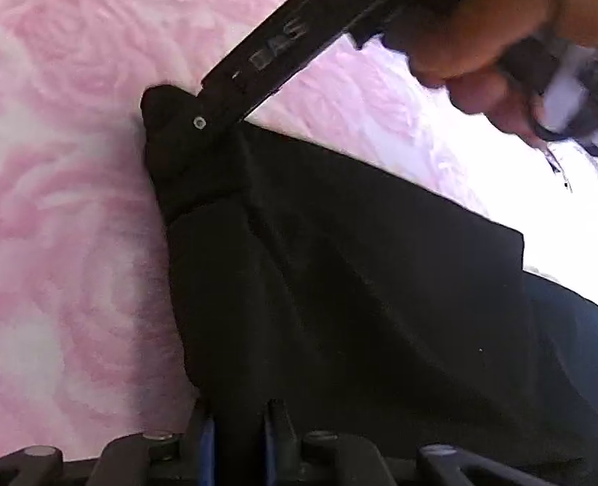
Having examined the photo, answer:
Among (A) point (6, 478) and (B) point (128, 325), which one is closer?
(A) point (6, 478)

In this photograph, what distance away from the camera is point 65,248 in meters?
0.18

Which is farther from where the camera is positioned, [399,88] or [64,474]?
[399,88]

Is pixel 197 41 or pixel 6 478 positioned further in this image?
pixel 197 41

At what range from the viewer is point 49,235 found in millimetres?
180

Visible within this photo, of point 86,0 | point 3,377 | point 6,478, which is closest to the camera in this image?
point 6,478

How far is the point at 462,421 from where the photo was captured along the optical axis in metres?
0.24

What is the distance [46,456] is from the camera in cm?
8.3

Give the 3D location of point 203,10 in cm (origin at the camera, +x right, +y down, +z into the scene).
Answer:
(-6.1, -15.8, 33.6)

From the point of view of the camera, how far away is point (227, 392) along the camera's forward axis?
148mm

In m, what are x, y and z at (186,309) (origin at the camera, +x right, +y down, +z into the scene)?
(-0.038, 0.022, 0.177)

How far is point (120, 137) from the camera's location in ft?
0.75

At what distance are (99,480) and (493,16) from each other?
0.19 m

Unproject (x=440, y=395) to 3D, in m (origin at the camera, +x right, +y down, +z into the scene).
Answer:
(0.066, 0.068, 0.234)

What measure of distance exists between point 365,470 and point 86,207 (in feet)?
0.51

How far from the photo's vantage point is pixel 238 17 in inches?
14.24

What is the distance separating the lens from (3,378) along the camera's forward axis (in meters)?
0.14

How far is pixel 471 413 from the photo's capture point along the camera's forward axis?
0.24m

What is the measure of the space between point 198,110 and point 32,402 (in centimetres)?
12.7

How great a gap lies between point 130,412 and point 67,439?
0.03 m

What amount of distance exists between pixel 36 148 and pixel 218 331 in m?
0.11

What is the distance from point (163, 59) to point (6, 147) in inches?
4.74

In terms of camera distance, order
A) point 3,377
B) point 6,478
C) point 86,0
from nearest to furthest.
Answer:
point 6,478, point 3,377, point 86,0
